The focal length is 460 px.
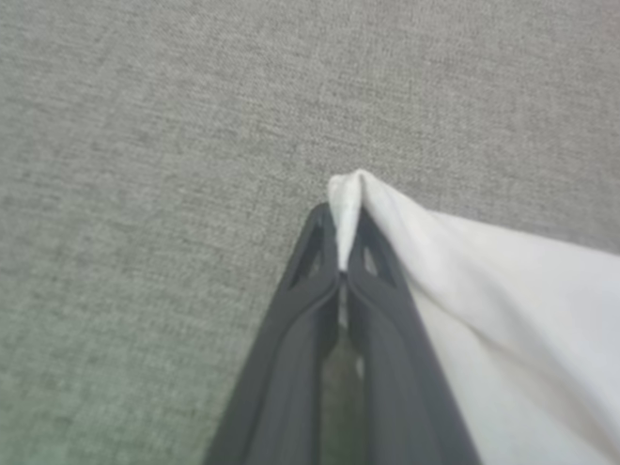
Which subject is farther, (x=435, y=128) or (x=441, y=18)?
(x=441, y=18)

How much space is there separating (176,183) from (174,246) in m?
0.015

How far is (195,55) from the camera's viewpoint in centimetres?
12.5

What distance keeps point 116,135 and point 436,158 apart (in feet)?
0.257

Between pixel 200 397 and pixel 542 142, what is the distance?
0.344 feet

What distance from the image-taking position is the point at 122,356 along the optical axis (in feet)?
0.302

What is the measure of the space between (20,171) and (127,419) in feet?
0.194

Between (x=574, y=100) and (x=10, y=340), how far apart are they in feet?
0.500

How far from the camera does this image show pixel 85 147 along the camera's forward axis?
0.360 feet

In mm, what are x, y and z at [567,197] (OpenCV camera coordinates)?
(67, -9, 112)

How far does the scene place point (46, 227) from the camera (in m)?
0.101

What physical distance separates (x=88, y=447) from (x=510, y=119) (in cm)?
12.2

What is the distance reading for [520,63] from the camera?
0.133m

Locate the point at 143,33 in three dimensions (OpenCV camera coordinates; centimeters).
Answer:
(-4.6, -5.6, 12.7)

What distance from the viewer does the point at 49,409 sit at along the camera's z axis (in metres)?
0.088

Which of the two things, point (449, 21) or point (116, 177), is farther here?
point (449, 21)

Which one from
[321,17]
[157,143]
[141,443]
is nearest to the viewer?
[141,443]

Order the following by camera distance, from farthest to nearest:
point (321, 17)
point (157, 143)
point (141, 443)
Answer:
point (321, 17) → point (157, 143) → point (141, 443)

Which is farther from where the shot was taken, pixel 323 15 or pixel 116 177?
pixel 323 15

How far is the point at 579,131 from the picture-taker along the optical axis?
0.122 meters

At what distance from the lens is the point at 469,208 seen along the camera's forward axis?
4.27 inches

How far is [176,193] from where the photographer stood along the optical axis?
4.17 inches

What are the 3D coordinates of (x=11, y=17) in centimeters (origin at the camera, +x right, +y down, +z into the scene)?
(-8.2, -5.9, 12.7)
